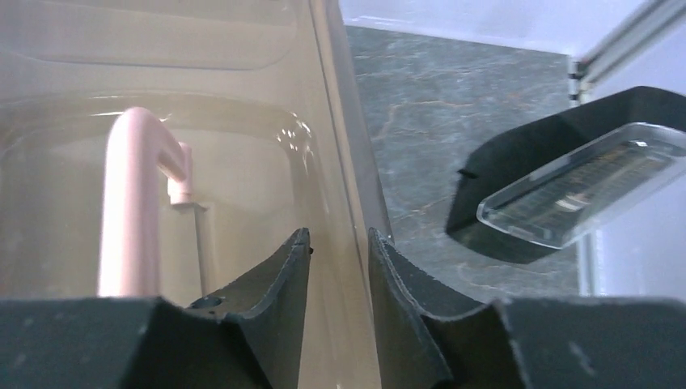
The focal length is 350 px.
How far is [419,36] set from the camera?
40.3cm

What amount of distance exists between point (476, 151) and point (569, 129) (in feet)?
0.44

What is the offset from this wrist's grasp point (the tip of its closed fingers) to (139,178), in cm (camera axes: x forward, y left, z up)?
(-5.6, 5.3, 2.2)

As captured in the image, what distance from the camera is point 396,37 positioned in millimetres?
402

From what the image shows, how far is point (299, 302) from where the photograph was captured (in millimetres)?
109

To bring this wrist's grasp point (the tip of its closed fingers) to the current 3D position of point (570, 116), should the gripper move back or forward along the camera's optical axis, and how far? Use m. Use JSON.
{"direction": "forward", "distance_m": 0.075}

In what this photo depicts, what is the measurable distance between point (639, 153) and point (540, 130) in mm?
75

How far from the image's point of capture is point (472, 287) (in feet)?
1.11

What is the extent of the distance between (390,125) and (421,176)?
0.07m

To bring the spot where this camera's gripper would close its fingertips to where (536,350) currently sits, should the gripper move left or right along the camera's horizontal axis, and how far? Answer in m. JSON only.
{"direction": "right", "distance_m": 0.018}

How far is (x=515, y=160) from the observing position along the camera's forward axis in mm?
270

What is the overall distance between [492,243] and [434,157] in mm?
105

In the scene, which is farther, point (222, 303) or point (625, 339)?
point (222, 303)

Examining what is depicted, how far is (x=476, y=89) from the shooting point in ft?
1.27

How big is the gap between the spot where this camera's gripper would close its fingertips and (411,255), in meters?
0.21

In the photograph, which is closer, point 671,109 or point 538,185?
point 671,109

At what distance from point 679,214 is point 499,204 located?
18.1 cm

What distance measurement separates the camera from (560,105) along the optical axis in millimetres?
386

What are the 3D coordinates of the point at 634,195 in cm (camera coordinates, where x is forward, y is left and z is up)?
(20.9, -17.7, 0.0)

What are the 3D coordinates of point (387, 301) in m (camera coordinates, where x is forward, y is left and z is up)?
(0.087, -0.012, -0.026)

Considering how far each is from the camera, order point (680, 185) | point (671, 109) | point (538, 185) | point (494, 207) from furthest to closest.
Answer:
point (680, 185) > point (494, 207) > point (538, 185) > point (671, 109)

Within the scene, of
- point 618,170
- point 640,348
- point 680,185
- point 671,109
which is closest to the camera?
point 640,348

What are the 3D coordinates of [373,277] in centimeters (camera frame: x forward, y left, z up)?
(11.9, -1.1, -2.8)

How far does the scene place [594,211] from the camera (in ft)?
0.77

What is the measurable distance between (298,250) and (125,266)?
0.05 m

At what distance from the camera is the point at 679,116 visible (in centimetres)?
17.2

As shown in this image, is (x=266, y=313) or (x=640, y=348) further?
(x=266, y=313)
